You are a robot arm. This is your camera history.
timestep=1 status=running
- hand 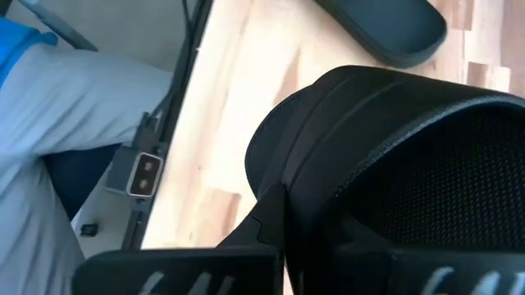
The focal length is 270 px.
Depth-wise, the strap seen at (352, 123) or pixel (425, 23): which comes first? Going with the strap seen at (352, 123).
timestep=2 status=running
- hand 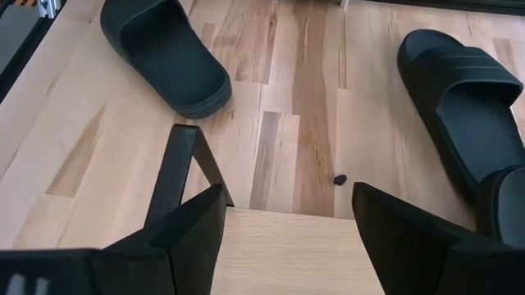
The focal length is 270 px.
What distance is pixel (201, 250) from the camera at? Around 0.076 meters.
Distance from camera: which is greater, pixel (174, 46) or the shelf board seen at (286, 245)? That's pixel (174, 46).
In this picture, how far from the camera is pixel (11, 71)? I'd say 0.334 meters.
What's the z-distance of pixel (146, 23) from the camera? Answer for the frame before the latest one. Maybe 1.194 meters.
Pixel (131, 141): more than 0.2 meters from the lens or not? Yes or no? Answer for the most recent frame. yes
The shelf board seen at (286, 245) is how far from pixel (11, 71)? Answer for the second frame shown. It comes to 0.403 meters.
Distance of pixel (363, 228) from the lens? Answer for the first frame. 0.067 meters or so.
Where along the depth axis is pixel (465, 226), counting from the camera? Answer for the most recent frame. Somewhere near 0.269 meters.
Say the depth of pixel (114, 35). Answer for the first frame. About 1.198 meters from the camera.
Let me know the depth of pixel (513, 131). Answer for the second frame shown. Its depth is about 0.286 meters.
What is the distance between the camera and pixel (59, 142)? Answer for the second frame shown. 0.296 meters from the camera.
